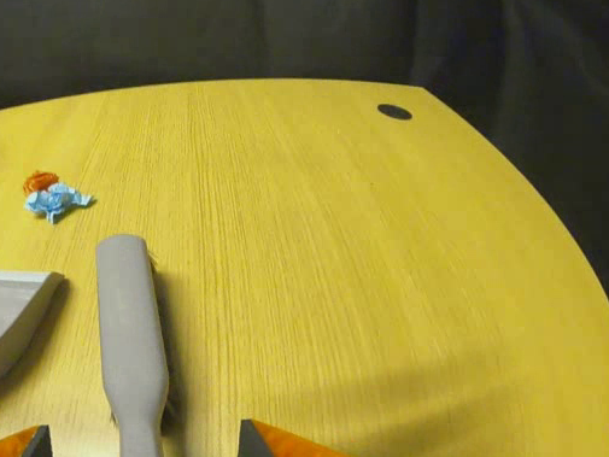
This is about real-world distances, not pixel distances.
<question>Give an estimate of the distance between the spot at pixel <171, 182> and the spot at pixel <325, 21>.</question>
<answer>0.515 metres</answer>
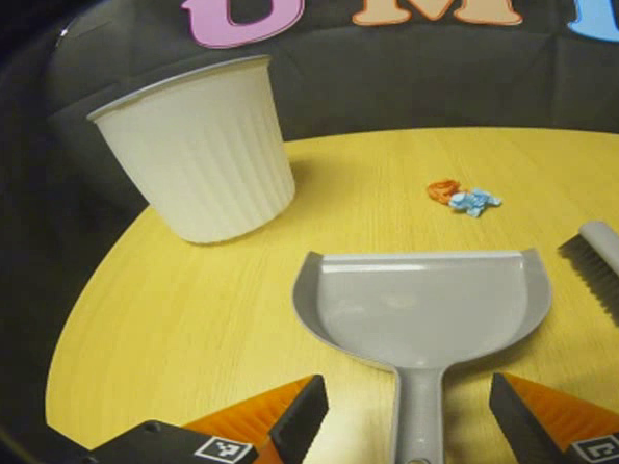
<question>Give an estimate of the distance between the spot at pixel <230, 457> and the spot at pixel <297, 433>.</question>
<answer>0.045 metres</answer>
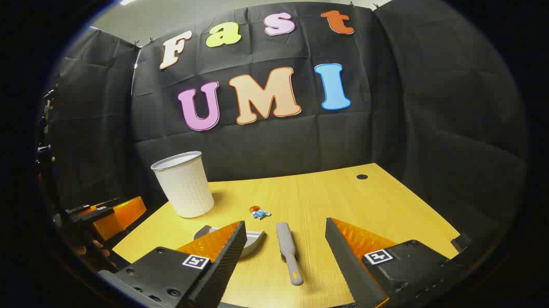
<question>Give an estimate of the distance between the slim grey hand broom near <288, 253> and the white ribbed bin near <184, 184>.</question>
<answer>0.492 metres</answer>
